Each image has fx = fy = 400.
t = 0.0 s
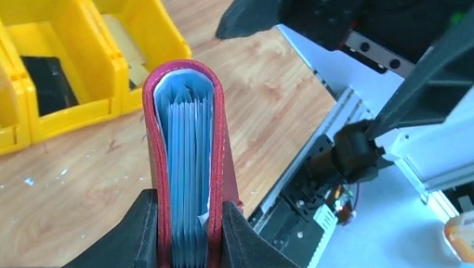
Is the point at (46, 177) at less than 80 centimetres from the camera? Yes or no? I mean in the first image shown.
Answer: yes
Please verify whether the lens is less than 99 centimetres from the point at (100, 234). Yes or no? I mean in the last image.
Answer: yes
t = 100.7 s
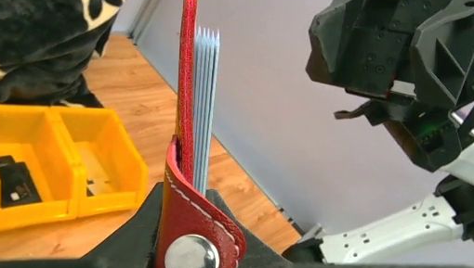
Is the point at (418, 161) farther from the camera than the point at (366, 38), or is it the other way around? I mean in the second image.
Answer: the point at (418, 161)
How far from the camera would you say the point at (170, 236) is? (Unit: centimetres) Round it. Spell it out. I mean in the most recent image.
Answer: nine centimetres
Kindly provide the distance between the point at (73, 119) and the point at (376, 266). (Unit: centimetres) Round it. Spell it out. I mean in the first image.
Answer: fifty-eight centimetres
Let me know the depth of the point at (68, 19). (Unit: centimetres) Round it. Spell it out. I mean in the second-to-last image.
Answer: forty-nine centimetres
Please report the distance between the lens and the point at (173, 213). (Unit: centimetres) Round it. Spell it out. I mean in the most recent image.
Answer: nine centimetres
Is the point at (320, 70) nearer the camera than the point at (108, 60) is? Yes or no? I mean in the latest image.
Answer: yes
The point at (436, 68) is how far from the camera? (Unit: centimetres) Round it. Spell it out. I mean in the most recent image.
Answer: twenty-seven centimetres
